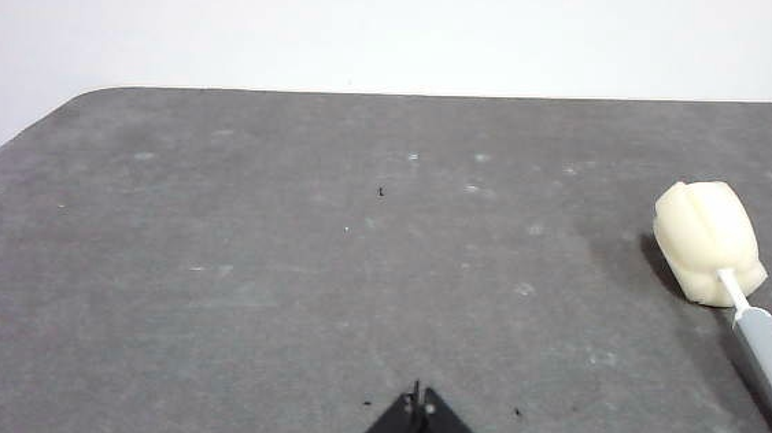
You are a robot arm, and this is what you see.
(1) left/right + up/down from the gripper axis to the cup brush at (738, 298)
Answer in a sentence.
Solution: It's 0.177 m right and 0.058 m down in the gripper's frame.
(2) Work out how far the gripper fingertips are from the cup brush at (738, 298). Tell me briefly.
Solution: It's 0.279 m.
